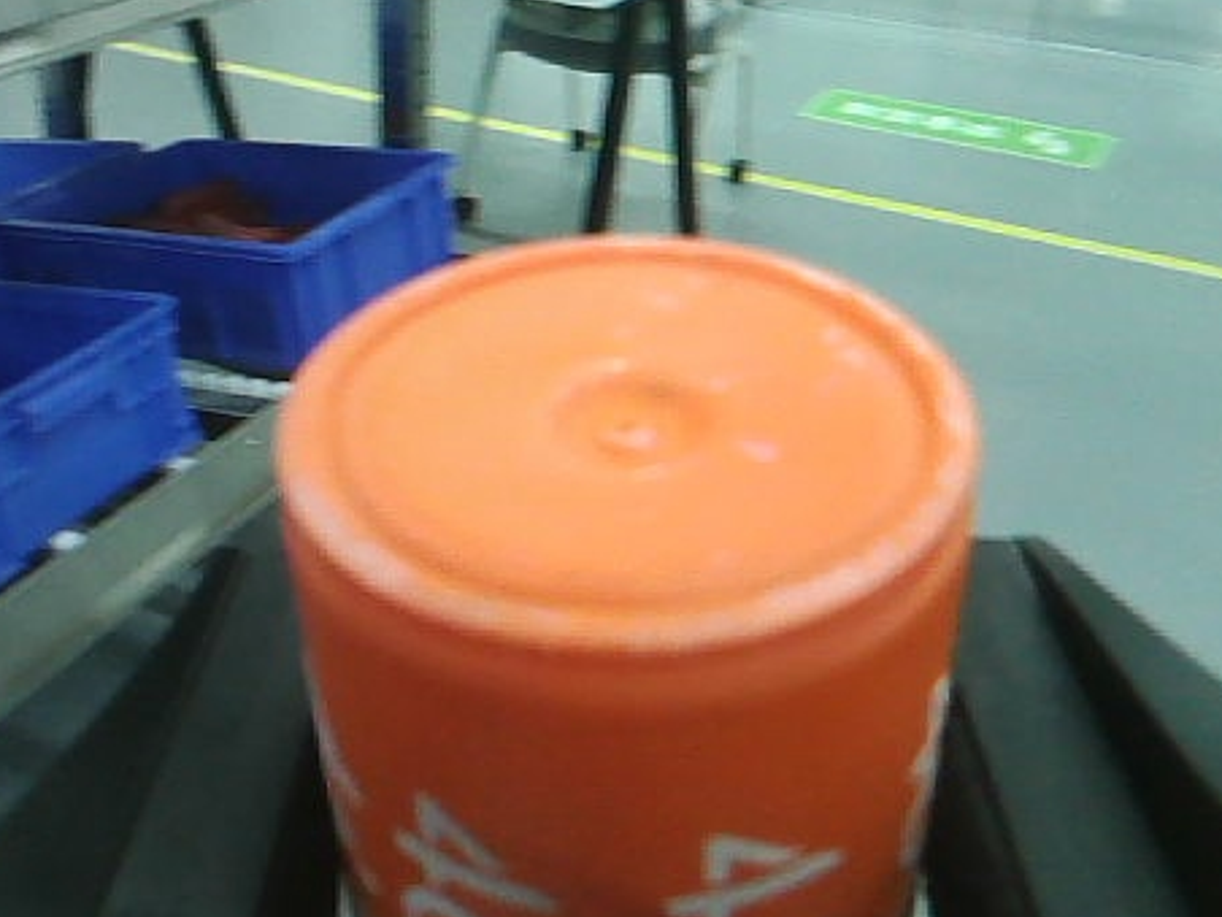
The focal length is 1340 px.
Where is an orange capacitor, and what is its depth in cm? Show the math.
Position in the image: (628, 558)
Endpoints: (298, 597), (961, 597)
Size in the image = 961 - 298 = 663 px
Actual size ~ 4.0 cm
Depth = focal length * actual size / size in the image = 1340 * 4.0 / 663 = 8.1 cm
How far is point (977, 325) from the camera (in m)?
3.132
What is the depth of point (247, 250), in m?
1.392
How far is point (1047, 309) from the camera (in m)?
3.216
